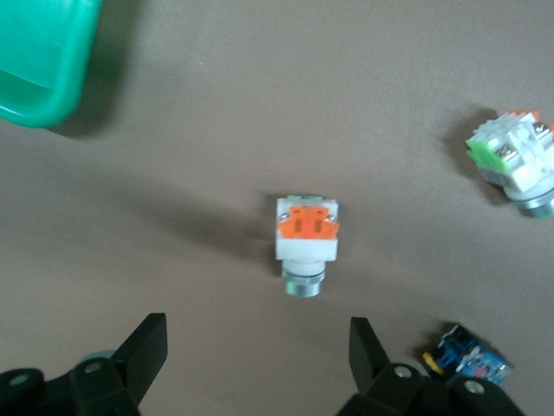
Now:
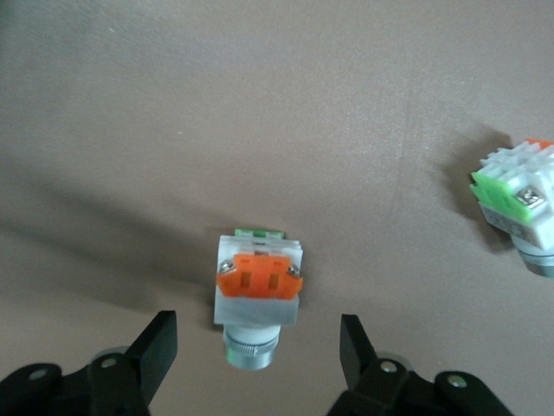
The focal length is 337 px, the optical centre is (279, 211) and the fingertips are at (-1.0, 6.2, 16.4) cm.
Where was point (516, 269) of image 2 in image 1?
[515, 218]
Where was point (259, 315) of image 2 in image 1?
[308, 252]
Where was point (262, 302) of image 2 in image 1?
[310, 242]
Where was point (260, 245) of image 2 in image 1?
[307, 202]
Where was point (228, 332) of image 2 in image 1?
[286, 268]
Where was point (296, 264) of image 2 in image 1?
[333, 214]
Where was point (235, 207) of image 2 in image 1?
[286, 178]
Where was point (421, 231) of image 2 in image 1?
[431, 190]
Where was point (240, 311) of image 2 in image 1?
[294, 249]
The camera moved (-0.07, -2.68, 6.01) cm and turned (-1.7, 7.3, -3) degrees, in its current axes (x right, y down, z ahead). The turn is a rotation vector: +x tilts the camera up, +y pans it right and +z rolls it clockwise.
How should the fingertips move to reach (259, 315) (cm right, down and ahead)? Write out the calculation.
Match in image 1: (308, 252)
Lens distortion: small
Corrected for the turn = (308, 252) rotated by (1.7, -7.3, 3) degrees = (263, 242)
Parallax in y = 242 − 315 = -73 px
Pixels from centre = 242 − 211 = 31 px
Depth = (focal length × move down − pixels from centre × move ahead) / parallax = (337 × (-2.68) − 31 × 6.01) / (-73) = (-903.16 − 186.31) / (-73) = -1089.47 / (-73) = 14.9 cm
Right of the camera = (x − centre x) × depth / focal length = (259 − 279) × 14.9 / 337 = -0.9 cm
Down from the camera = (y − centre y) × depth / focal length = (315 − 211) × 14.9 / 337 = 4.6 cm
From the fingertips = (right, down, depth) − fingertips = (-0.9, 4.6, 14.9) − (-1.0, 6.2, 16.4) = (0.1, -1.6, -1.5) cm
Between the fingers? maybe
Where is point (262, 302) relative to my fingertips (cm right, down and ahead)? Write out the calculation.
Match in image 1: (310, 242)
Lens distortion: small
Corrected for the turn = (310, 242) rotated by (1.7, -7.3, 3) degrees = (266, 232)
Parallax in y = 232 − 302 = -70 px
Pixels from centre = 232 − 211 = 21 px
Depth = (focal length × move down − pixels from centre × move ahead) / parallax = (337 × (-2.68) − 21 × 6.01) / (-70) = (-903.16 − 126.21) / (-70) = -1029.37 / (-70) = 14.7 cm
Right of the camera = (x − centre x) × depth / focal length = (262 − 279) × 14.7 / 337 = -0.7 cm
Down from the camera = (y − centre y) × depth / focal length = (302 − 211) × 14.7 / 337 = 4.0 cm
From the fingertips = (right, down, depth) − fingertips = (-0.7, 4.0, 14.7) − (-1.0, 6.2, 16.4) = (0.3, -2.2, -1.7) cm
Between the fingers? no
